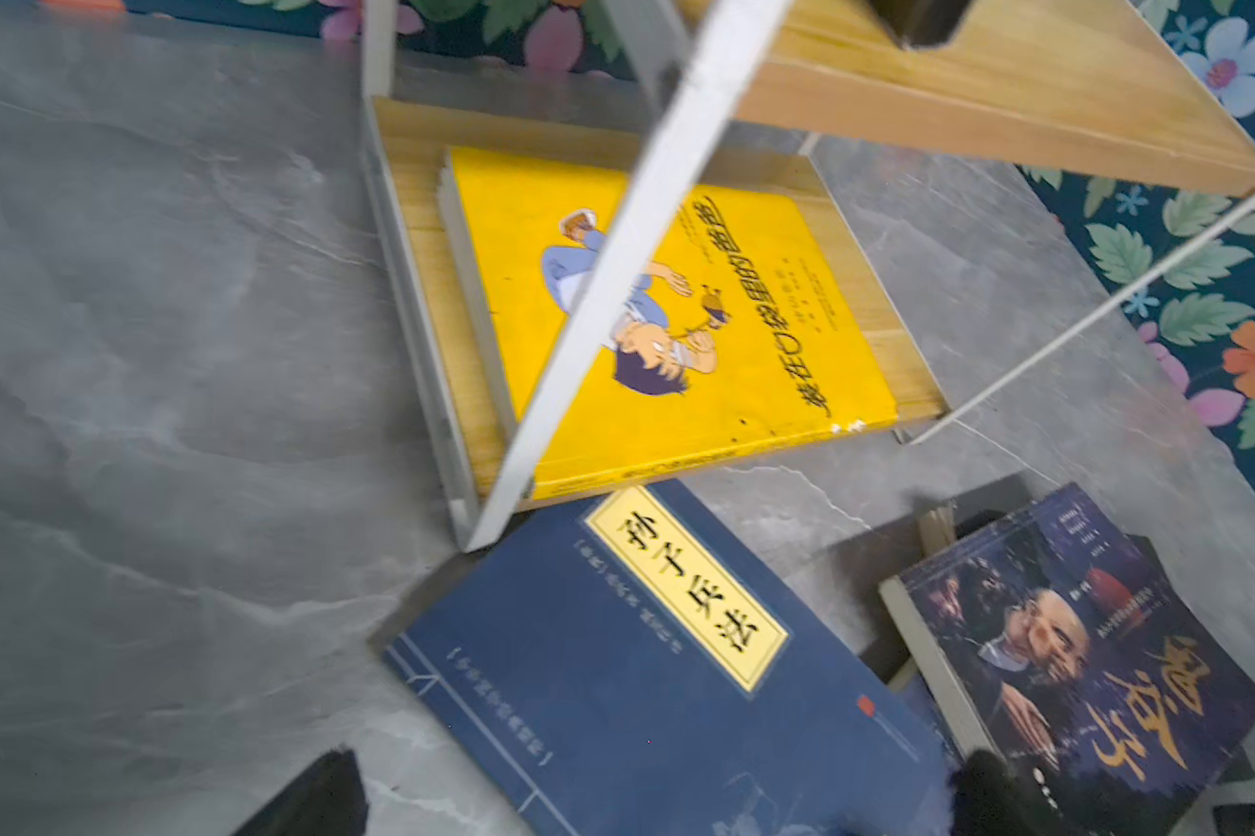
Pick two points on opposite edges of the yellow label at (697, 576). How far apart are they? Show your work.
Physical span ≈ 2.9 cm
Endpoints: (666, 608), (715, 559)
Span in pixels = √((715 − 666)² + (608 − 559)²) = 69 px
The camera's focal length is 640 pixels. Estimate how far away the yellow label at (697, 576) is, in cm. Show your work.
Distance from the camera = focal length × physical span ÷ span in pixels = 640 × 2.9 ÷ 69 = 26.9 cm
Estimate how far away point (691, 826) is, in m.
0.22
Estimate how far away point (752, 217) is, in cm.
36.1
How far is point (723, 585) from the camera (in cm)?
27.1
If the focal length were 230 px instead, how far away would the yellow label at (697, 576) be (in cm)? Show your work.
Distance from the camera = focal length × physical span ÷ span in pixels = 230 × 2.9 ÷ 69 = 9.7 cm
